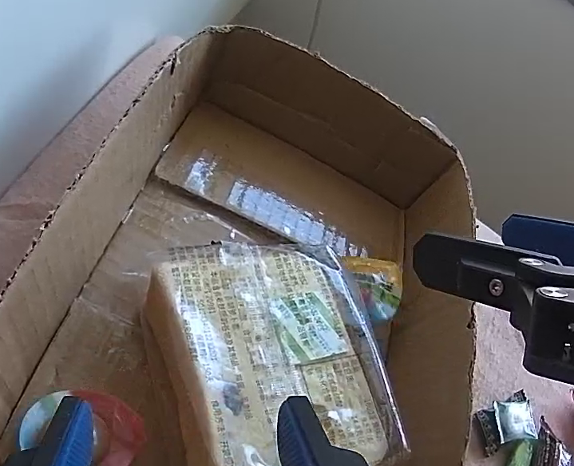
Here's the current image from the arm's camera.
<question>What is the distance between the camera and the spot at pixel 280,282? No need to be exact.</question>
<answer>20cm.</answer>
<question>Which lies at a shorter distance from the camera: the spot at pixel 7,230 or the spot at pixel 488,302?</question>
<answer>The spot at pixel 488,302.</answer>
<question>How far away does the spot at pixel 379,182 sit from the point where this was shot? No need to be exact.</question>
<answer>31cm.</answer>
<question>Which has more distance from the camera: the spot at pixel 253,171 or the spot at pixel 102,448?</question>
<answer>The spot at pixel 253,171.</answer>
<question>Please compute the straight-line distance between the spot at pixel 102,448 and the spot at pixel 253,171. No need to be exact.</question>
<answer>17cm.</answer>
